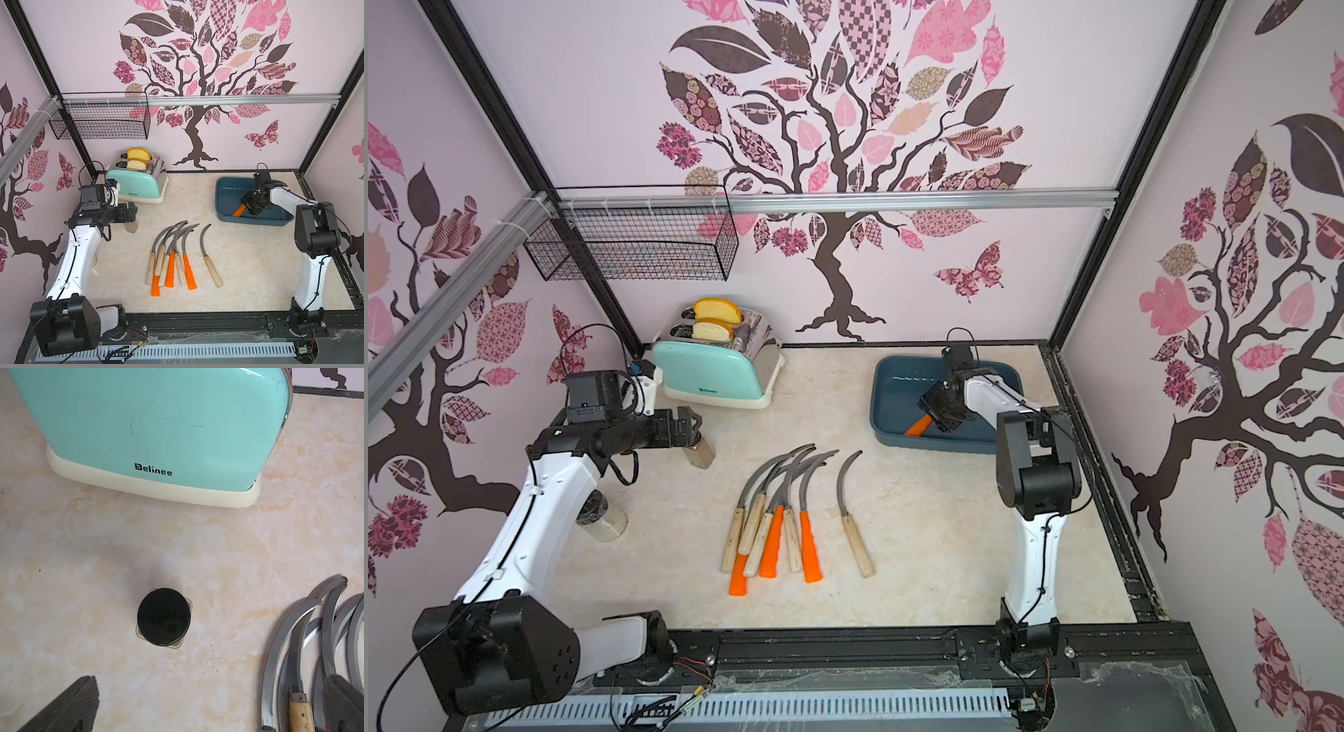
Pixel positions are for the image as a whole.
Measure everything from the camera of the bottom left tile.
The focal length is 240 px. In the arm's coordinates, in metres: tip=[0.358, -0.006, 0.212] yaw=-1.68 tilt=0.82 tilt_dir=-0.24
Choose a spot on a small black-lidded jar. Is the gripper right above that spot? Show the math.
Small black-lidded jar: at (163, 617)
Where the gripper would land: (183, 660)
Offset right in the image ≈ -0.022 m
Offset up in the image ≈ 0.036 m
Image right, in the arm's axes = (cos(yaw), sin(yaw)) = (cos(-1.68), sin(-1.68)) = (-0.109, -0.994)
Image up, in the arm's axes = (-sin(yaw), cos(yaw)) = (0.994, -0.109)
Move = offset right × image right + offset up × image up = -0.022 × (-0.109, -0.994) + 0.036 × (0.994, -0.109) = (0.038, 0.018) m
Goal = tip + move = (0.358, -0.006) + (0.038, 0.018) = (0.396, 0.012) m
Length of the move = √(0.038² + 0.018²) = 0.042 m
Lined up (within 0.02 m)? 0.042 ≥ 0.02, so no
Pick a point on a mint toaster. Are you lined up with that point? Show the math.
Mint toaster: at (151, 413)
Where the gripper would land: (183, 660)
Offset right in the image ≈ -0.040 m
Offset up in the image ≈ 0.191 m
Image right, in the arm's axes = (cos(yaw), sin(yaw)) = (cos(-1.68), sin(-1.68)) = (-0.109, -0.994)
Image up, in the arm's axes = (-sin(yaw), cos(yaw)) = (0.994, -0.109)
Move = offset right × image right + offset up × image up = -0.040 × (-0.109, -0.994) + 0.191 × (0.994, -0.109) = (0.194, 0.019) m
Goal = tip + move = (0.358, -0.006) + (0.194, 0.019) = (0.552, 0.013) m
Length of the move = √(0.194² + 0.019²) = 0.195 m
Lined up (within 0.02 m)? 0.195 ≥ 0.02, so no
